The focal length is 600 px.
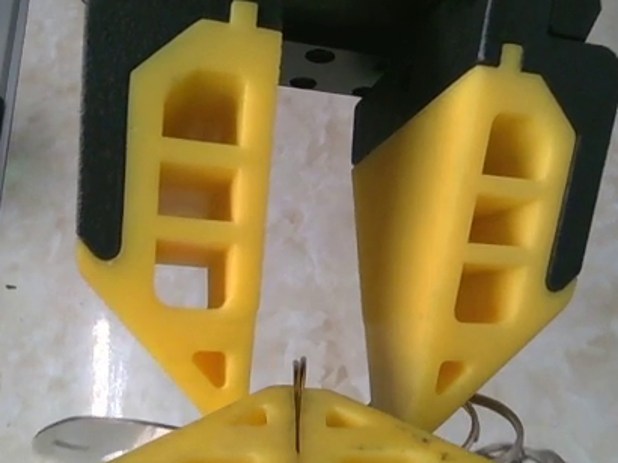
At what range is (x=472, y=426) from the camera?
1.300ft

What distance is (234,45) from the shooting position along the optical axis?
0.08 m

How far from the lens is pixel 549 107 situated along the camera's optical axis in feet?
0.31

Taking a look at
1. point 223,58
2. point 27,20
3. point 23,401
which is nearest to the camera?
point 223,58

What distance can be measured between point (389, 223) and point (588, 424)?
0.35 metres

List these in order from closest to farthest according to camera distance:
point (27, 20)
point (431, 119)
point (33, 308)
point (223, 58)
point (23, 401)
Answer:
point (223, 58) < point (431, 119) < point (23, 401) < point (33, 308) < point (27, 20)

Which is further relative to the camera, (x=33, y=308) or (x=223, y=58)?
(x=33, y=308)

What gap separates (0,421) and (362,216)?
1.366ft

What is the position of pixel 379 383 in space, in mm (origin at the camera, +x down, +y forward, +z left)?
(28, 112, -13)

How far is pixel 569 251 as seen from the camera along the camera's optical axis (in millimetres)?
99

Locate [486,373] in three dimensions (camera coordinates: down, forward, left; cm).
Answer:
(2.3, 10.0, -2.9)

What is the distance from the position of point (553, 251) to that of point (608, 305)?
37.8cm

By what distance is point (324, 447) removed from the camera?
0.241 ft

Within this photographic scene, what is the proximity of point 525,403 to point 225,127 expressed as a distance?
37.7cm

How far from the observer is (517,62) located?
9.1 centimetres

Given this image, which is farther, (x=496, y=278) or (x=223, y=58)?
(x=496, y=278)

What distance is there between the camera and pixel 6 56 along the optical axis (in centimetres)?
61.4

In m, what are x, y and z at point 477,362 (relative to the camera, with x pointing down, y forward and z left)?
(0.021, 0.099, -0.027)

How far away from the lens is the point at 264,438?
0.08 metres

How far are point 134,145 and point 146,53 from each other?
0.041 feet

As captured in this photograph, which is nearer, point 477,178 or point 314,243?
point 477,178

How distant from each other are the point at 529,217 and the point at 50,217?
0.49 meters

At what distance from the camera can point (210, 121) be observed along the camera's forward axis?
0.09m
